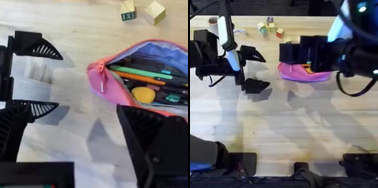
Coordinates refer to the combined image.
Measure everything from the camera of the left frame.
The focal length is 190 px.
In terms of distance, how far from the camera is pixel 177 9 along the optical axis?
424mm

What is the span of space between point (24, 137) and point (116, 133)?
219 millimetres

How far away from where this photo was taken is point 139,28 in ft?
1.429

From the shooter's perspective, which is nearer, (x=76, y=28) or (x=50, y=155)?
(x=50, y=155)

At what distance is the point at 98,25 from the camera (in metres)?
0.464

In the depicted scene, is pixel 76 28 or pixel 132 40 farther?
pixel 76 28

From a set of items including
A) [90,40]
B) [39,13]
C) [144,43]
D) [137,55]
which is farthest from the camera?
[39,13]

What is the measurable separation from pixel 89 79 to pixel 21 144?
22.7cm

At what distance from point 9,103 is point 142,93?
0.249 meters

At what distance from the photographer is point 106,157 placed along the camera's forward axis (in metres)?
0.394

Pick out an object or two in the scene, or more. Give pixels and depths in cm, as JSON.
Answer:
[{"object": "green pen", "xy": [140, 72], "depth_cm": 37.0}]

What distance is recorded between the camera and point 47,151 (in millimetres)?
427

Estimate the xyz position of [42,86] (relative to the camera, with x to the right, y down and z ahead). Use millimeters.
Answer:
(-130, -19, 468)

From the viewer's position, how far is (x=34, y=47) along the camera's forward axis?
1.211ft

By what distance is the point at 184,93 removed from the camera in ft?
1.174

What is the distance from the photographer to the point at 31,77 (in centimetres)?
48.2

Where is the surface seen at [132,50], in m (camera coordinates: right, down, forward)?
(0.063, -0.073, 0.326)

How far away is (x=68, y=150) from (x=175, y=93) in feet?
0.799
